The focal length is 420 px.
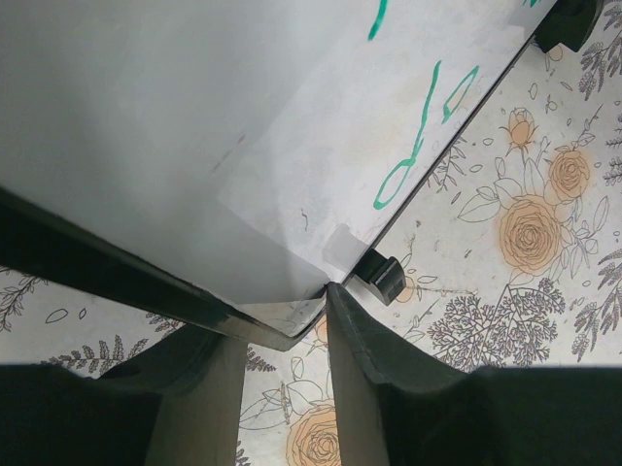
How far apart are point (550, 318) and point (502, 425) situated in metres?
0.223

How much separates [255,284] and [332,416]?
12.8 centimetres

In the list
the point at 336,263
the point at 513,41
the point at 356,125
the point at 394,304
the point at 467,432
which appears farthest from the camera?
the point at 394,304

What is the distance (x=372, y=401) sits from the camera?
0.221ft

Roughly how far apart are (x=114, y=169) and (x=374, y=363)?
0.193ft

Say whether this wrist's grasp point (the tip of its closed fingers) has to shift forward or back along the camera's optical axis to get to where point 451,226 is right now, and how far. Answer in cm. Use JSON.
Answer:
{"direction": "forward", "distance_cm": 5.9}

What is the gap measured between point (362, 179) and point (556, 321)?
0.589 ft

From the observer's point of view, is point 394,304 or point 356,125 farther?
point 394,304

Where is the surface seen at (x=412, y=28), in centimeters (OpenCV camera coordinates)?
(1.9, -3.8, 7.8)

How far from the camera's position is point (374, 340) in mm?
92

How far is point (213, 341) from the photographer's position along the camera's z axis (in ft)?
0.295

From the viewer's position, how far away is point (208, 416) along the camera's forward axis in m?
0.076

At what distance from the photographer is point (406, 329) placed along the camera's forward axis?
7.90 inches

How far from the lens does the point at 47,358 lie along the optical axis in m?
0.156

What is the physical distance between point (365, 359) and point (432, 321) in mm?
134

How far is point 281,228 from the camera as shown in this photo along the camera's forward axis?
82mm

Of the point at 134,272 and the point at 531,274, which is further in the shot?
the point at 531,274

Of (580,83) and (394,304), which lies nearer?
(394,304)

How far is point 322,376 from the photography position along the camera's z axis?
189mm

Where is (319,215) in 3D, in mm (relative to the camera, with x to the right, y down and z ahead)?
(2, -4, 95)

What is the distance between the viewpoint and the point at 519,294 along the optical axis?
0.719ft

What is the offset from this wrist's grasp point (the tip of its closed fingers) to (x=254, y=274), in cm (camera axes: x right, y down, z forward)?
(-0.4, -1.2, -6.5)

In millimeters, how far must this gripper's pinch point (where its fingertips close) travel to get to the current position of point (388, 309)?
68

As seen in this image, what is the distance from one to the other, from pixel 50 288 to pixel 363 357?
13.4 cm

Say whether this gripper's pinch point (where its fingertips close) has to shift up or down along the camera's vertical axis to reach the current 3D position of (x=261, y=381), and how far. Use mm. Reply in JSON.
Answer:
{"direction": "down", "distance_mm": 44}

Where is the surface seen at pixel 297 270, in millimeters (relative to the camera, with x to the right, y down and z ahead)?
(-4, 10, 107)

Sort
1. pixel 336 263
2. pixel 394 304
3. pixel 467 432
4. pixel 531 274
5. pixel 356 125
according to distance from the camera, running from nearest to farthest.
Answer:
1. pixel 467 432
2. pixel 356 125
3. pixel 336 263
4. pixel 394 304
5. pixel 531 274
